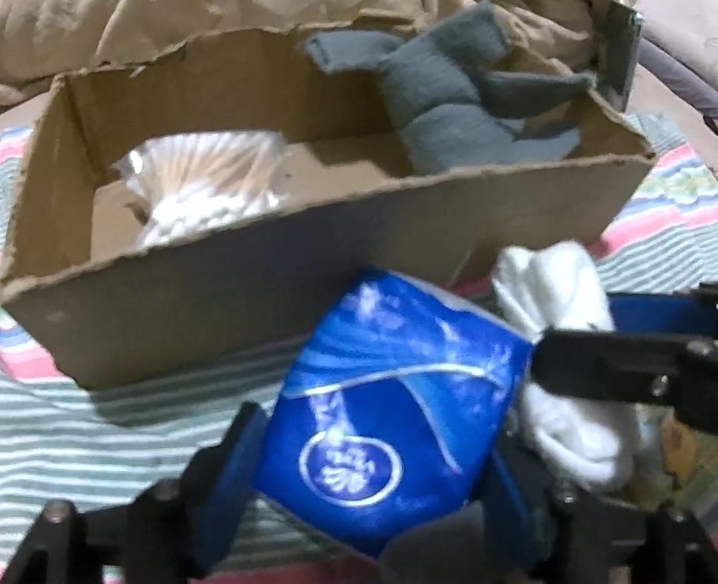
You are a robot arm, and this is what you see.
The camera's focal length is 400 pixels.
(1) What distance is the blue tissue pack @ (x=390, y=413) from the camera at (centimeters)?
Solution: about 9.4 centimeters
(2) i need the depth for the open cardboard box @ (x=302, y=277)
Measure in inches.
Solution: about 4.2 inches
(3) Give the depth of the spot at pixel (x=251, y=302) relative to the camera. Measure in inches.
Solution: about 4.2 inches
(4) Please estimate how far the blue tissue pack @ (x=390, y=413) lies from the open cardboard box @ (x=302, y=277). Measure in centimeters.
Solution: about 4.2 centimeters
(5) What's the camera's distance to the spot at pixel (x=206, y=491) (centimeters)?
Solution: about 7.1 centimeters
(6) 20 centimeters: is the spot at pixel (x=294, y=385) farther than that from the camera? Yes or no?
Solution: no
